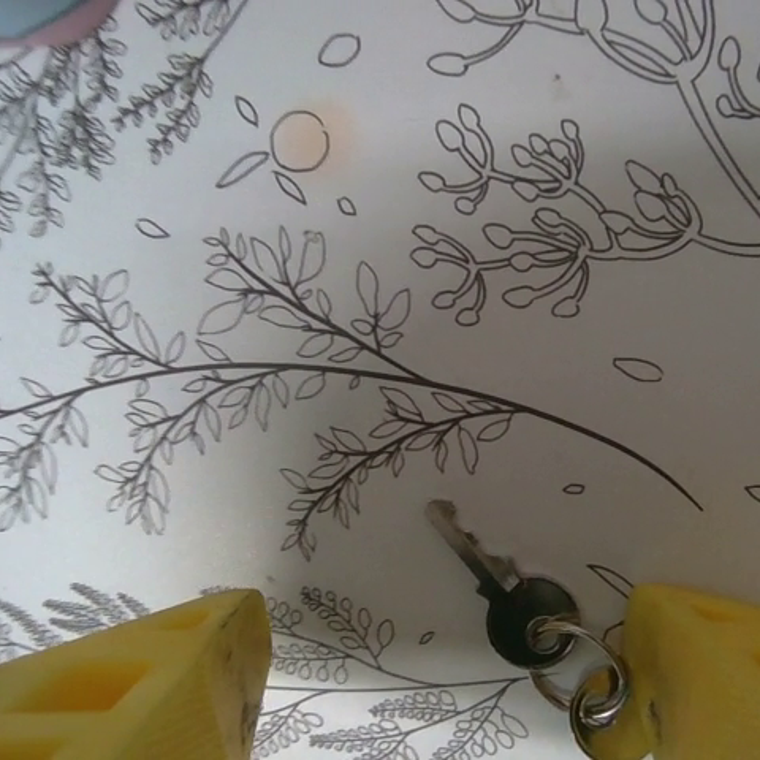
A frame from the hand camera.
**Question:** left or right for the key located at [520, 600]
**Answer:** right

